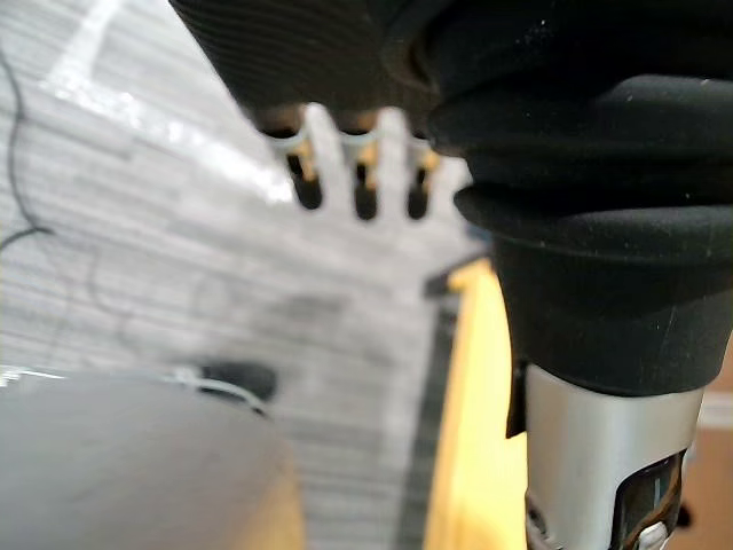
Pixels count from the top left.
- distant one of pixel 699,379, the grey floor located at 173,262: grey floor located at 173,262
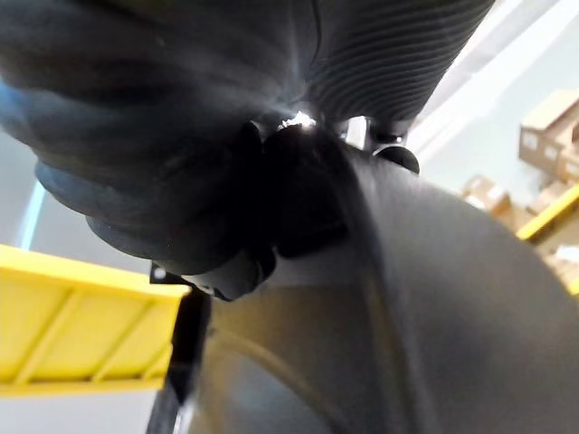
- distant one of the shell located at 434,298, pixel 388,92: pixel 388,92
